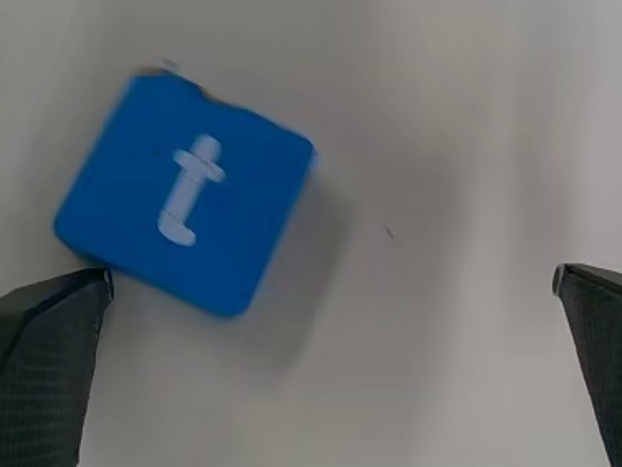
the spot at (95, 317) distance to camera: 94 millimeters
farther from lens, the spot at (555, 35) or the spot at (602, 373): the spot at (555, 35)
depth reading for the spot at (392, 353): 110 millimeters
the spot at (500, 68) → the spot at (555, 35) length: 14 millimeters
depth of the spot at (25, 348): 71 millimeters
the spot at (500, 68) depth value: 125 millimeters
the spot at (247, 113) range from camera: 101 millimeters
